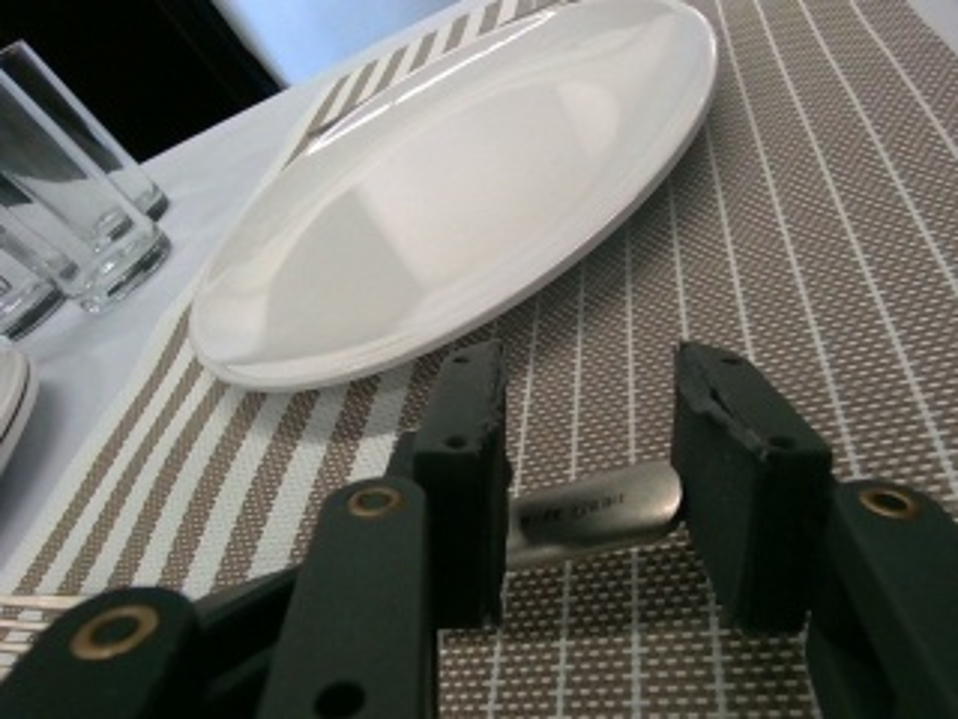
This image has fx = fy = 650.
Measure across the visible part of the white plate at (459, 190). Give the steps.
True span ≈ 18.6 cm
Edges: (197, 348), (713, 38)
Span in pixels = √((713 - 197)² + (348 - 38)²) = 602 px
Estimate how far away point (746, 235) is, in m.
0.157
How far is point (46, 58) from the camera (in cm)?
132.5
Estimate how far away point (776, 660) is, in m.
0.095
